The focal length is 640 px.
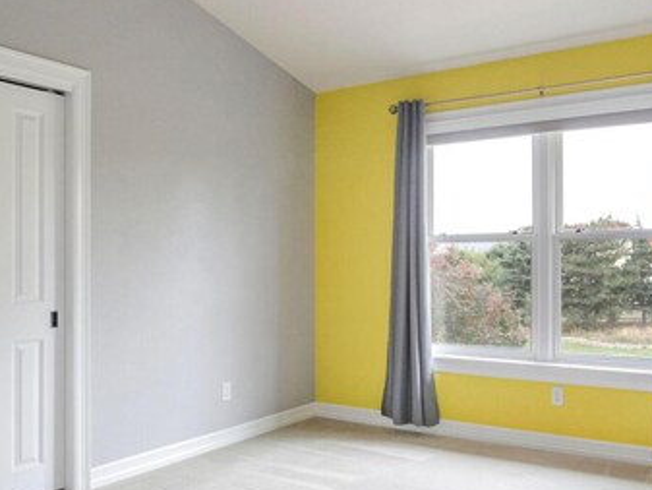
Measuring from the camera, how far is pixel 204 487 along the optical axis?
11.6 feet

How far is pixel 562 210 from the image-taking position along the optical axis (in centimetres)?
408

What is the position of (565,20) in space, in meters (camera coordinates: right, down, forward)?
(1.42, -1.33, 3.71)

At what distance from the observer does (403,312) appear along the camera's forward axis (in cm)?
451

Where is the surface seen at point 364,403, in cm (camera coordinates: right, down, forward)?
(31, 121, 488)

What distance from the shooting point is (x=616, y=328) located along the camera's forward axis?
3830 mm

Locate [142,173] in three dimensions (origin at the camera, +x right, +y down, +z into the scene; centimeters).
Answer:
(-105, -41, 392)

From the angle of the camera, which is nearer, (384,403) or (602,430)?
(602,430)

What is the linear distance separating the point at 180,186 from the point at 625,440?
3145mm

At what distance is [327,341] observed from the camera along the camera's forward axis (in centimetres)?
510

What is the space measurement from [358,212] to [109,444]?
92.3 inches

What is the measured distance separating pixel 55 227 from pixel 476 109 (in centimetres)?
271

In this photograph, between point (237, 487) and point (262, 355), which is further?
point (262, 355)

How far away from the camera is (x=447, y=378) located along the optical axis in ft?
14.7

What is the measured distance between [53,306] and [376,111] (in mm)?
2600

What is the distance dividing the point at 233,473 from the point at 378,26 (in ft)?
9.44

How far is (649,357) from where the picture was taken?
3708 millimetres

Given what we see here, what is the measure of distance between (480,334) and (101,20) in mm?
3041

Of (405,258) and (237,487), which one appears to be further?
(405,258)

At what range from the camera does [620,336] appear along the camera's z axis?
3.81m

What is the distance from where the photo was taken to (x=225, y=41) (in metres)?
4.46
